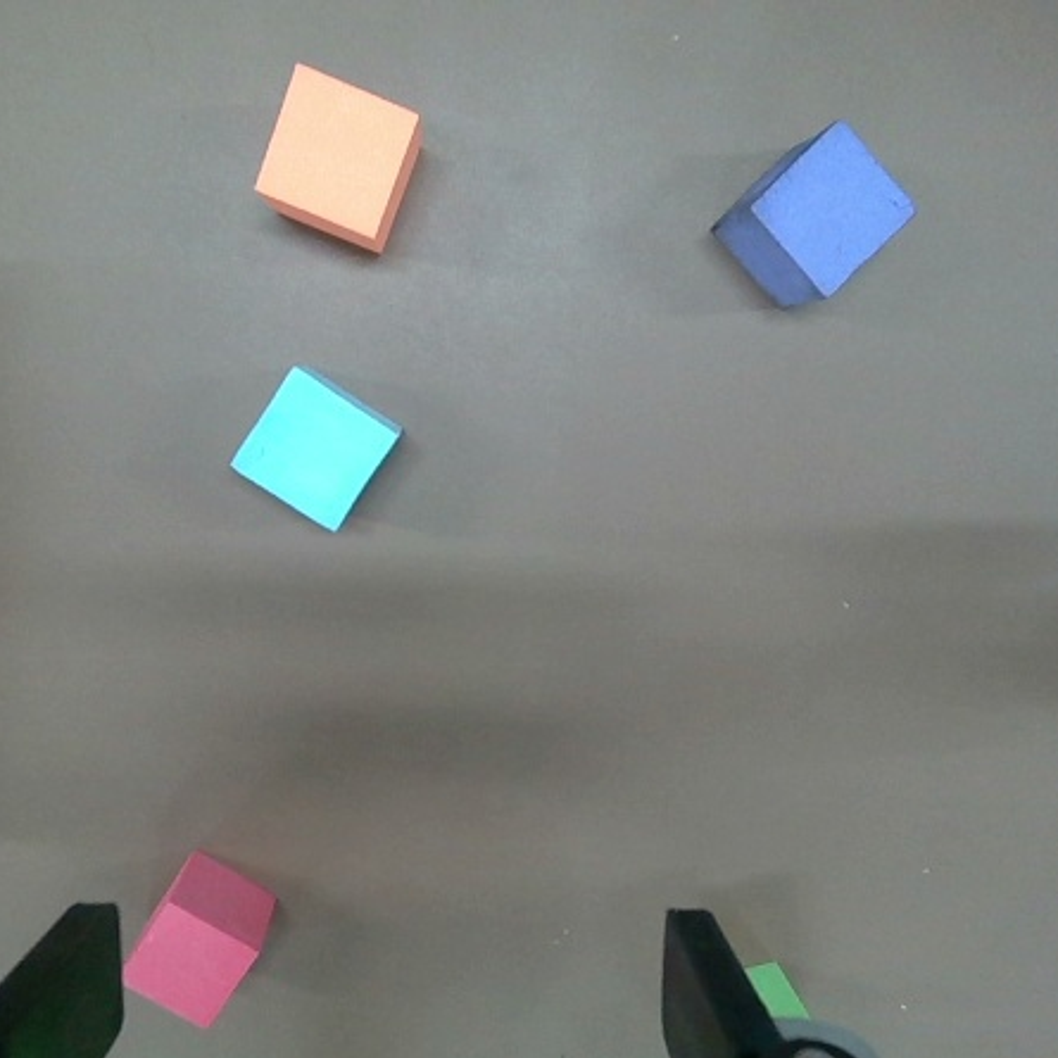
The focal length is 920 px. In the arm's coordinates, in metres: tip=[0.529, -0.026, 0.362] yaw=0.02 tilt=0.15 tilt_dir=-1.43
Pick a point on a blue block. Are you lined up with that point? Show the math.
Blue block: pixel (823, 208)
Where the gripper would land: (424, 538)
Offset right in the image ≈ 0.195 m
Offset up in the image ≈ 0.166 m
Image right, in the arm's axes = (cos(yaw), sin(yaw)) = (cos(0.02), sin(0.02)) = (1.000, 0.020)
Image up, in the arm's axes = (-sin(yaw), cos(yaw)) = (-0.020, 1.000)
Move = offset right * image right + offset up * image up = 0.195 * (1.000, 0.020) + 0.166 * (-0.020, 1.000) = (0.192, 0.170) m
Goal = tip + move = (0.529, -0.026) + (0.192, 0.170) = (0.721, 0.144) m
Distance to move = sqrt(0.192^2 + 0.170^2) = 0.256 m
Lined up (within 0.02 m)? 0.256 >= 0.02, so no
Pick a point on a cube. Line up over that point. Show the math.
Cube: pixel (343, 148)
Where the gripper would land: (424, 538)
Offset right in the image ≈ -0.031 m
Offset up in the image ≈ 0.195 m
Image right, in the arm's axes = (cos(yaw), sin(yaw)) = (cos(0.02), sin(0.02)) = (1.000, 0.020)
Image up, in the arm's axes = (-sin(yaw), cos(yaw)) = (-0.020, 1.000)
Move = offset right * image right + offset up * image up = -0.031 * (1.000, 0.020) + 0.195 * (-0.020, 1.000) = (-0.035, 0.194) m
Goal = tip + move = (0.529, -0.026) + (-0.035, 0.194) = (0.494, 0.168) m
Distance to move = sqrt((-0.035)^2 + 0.194^2) = 0.197 m
Already lined up (within 0.02 m)? 0.197 >= 0.02, so no
